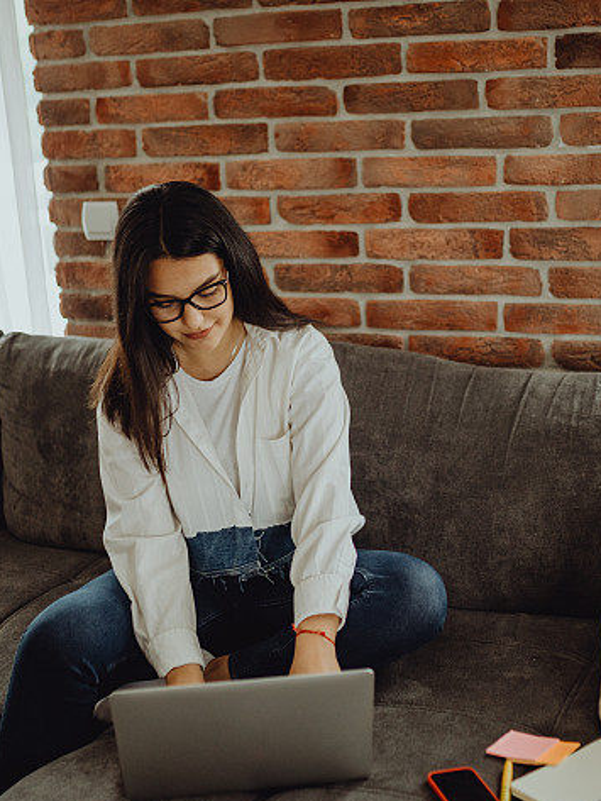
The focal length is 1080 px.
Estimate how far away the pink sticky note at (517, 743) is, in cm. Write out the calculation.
Opposite edges: (485, 753), (559, 742)
Actual size ≈ 10.3 cm
Size in the image = √((559 - 485)² + (753 - 742)²) = 75 px
Distance = focal length × actual size / size in the image = 1080 × 10.3 / 75 = 148.3 cm
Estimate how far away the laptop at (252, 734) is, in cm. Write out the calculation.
Opposite edges: (98, 716), (375, 699)
Actual size ≈ 34.4 cm
Size in the image = √((375 - 98)² + (716 - 699)²) = 278 px
Distance = focal length × actual size / size in the image = 1080 × 34.4 / 278 = 133.6 cm
